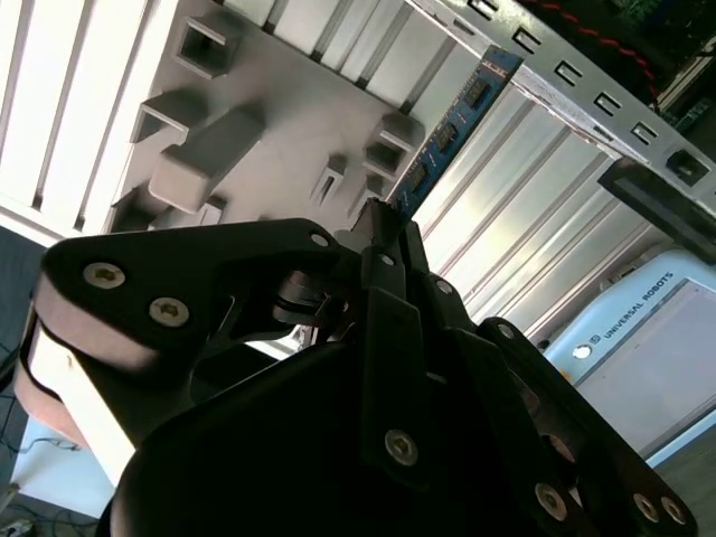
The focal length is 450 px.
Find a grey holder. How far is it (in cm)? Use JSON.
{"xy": [180, 111], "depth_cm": 33.5}
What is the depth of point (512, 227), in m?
0.40
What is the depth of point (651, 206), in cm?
23.8
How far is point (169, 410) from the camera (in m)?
0.07
